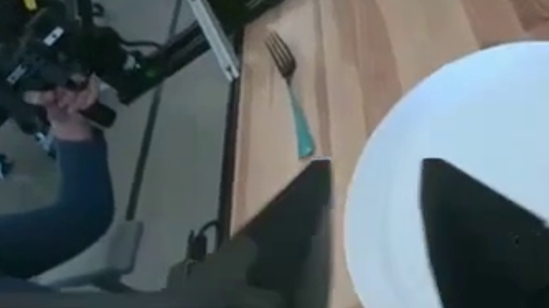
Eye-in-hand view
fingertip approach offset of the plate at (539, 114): 12 in
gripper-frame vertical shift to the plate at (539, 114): down: 5 in
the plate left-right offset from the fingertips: right: 6 in
